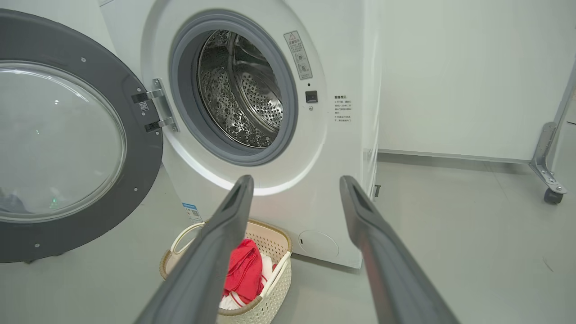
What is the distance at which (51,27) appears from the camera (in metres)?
0.378

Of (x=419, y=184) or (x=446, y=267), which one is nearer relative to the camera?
(x=446, y=267)

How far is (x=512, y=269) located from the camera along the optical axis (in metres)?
0.538

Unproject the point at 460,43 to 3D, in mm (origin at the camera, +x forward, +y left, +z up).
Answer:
(723, -595, 452)

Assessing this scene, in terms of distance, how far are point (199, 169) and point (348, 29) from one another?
0.496 m

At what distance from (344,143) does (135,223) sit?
963 millimetres

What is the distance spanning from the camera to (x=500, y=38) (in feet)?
2.202

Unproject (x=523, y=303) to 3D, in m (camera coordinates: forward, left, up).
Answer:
(0.465, -0.543, -0.288)

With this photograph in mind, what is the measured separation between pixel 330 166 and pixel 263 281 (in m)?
0.321

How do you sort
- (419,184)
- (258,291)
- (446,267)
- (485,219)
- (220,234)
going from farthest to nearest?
(419,184) > (485,219) > (446,267) > (258,291) > (220,234)

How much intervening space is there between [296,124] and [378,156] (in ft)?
2.735

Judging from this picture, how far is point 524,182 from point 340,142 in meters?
0.915

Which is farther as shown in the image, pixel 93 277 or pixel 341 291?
pixel 93 277

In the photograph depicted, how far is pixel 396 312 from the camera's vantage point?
52mm

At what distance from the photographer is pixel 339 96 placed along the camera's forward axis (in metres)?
0.374

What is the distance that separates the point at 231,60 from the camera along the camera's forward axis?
1.826ft

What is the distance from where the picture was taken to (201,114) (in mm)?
590

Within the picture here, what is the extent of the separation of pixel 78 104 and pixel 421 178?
3.686 ft

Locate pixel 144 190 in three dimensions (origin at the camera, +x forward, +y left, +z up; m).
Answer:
(0.561, 0.359, -0.034)

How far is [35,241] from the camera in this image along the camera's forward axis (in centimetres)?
41.2

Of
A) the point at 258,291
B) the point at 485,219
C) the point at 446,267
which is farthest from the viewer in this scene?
the point at 485,219

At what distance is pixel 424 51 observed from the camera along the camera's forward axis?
777 mm
